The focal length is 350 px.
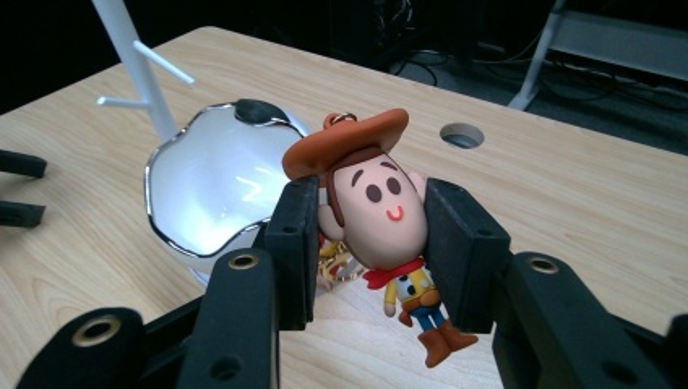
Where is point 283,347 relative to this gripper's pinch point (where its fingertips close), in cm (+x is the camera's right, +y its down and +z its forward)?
(-5.1, 9.9, 13.5)

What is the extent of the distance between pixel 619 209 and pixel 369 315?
253mm

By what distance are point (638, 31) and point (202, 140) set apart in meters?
1.54

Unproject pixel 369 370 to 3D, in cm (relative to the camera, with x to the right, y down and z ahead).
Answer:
(1.8, 11.7, 23.5)

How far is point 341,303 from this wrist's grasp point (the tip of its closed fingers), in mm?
174

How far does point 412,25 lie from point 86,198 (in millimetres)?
1749

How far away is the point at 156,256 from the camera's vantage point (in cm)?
30.7

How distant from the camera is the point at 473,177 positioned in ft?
1.17

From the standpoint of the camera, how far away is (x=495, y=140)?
39.6 centimetres

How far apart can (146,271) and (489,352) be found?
0.28 metres

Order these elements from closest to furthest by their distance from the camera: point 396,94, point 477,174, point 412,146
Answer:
point 477,174, point 412,146, point 396,94

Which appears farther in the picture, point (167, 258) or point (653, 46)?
point (653, 46)

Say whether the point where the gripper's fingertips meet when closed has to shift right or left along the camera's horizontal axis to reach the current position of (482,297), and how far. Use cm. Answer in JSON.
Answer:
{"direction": "right", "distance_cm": 2.0}

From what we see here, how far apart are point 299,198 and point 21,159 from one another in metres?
0.43

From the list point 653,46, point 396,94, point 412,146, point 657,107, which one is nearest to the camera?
point 412,146

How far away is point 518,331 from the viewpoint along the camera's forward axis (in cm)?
6.5

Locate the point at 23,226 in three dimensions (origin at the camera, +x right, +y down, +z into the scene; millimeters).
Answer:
(-297, 29, 325)

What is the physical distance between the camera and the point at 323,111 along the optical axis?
45.2 centimetres

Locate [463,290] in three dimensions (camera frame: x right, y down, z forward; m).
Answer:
(0.025, 0.020, 0.073)

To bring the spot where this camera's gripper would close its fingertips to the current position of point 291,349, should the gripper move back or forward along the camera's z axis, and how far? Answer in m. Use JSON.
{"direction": "forward", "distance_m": 0.135}

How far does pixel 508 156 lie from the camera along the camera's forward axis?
0.38 metres

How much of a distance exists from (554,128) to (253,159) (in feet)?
1.12

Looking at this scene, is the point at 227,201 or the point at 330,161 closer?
the point at 330,161

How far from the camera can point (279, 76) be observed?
1.705ft

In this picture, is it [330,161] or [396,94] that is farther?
[396,94]

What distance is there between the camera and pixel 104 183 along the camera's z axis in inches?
14.81

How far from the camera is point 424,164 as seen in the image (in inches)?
14.72
